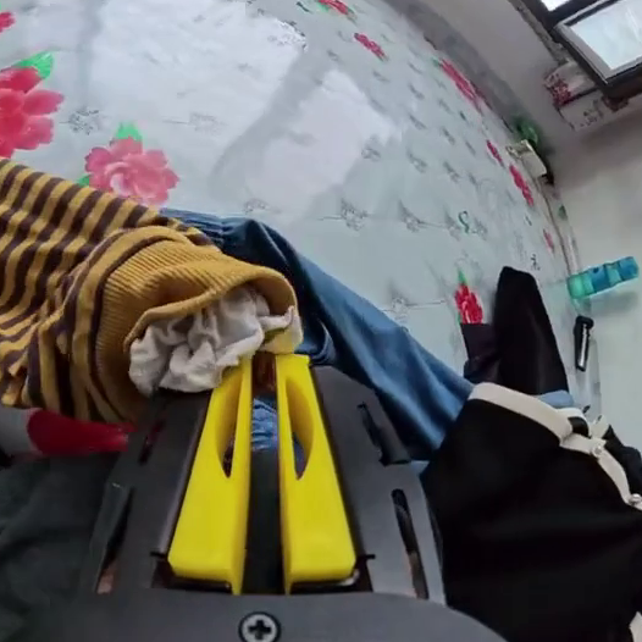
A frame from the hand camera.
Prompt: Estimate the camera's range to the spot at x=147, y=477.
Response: 6.4 cm

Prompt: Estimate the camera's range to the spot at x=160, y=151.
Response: 24.2 cm

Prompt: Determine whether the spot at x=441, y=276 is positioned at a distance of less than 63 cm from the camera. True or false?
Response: true

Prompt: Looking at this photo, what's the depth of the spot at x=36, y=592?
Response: 7.4 cm

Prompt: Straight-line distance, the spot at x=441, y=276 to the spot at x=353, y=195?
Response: 15.2 cm

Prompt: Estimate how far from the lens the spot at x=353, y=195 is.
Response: 36.2 cm

